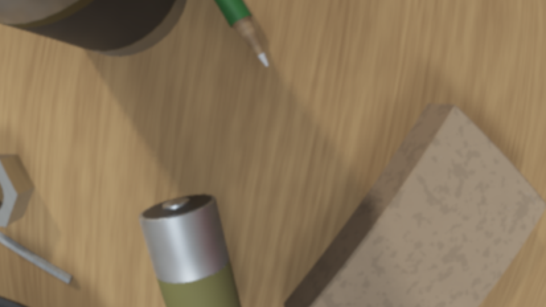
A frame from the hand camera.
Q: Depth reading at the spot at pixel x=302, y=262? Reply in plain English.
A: Approximately 13.5 centimeters.
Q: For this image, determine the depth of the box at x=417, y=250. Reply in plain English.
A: About 11.6 centimeters.
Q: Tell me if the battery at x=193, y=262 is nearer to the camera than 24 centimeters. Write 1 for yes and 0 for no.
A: 1
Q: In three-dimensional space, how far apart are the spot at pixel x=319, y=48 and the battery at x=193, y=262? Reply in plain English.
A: Around 8.2 centimeters.
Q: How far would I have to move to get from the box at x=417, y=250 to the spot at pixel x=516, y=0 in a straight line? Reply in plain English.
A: roughly 11.6 centimeters
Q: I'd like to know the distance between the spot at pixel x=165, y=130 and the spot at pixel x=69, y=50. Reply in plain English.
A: About 4.8 centimeters, straight-line.
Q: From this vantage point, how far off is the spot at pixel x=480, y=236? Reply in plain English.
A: Close to 11.7 centimeters.
